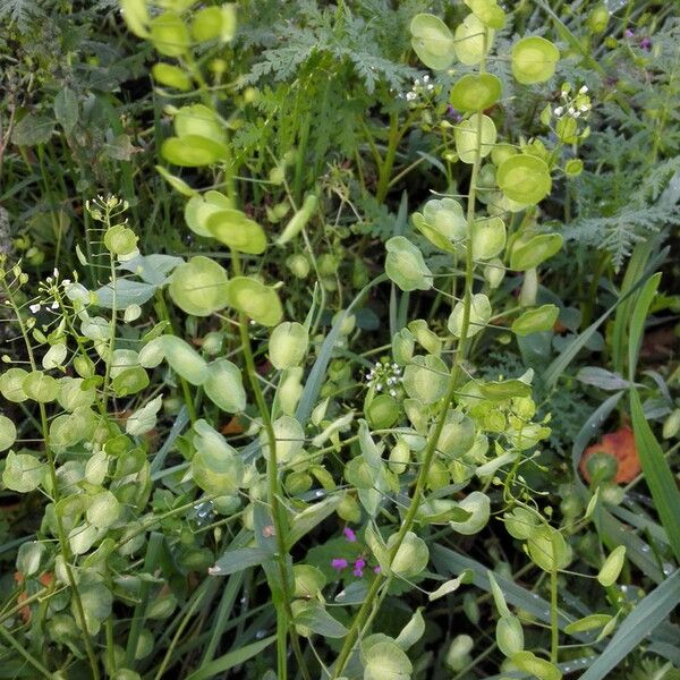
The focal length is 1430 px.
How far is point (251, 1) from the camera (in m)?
0.49
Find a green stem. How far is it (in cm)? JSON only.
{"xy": [388, 159], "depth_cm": 50.8}
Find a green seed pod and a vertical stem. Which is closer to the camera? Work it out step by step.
Green seed pod: pixel (298, 220), depth ≈ 25.6 cm
Vertical stem: pixel (554, 611), depth ≈ 33.5 cm
Compare the depths: 25.6 < 33.5
Closer to the camera: green seed pod
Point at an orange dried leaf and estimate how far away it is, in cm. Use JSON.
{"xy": [618, 452], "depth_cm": 47.6}
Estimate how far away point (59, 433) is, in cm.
34.4
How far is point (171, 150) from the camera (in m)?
0.26
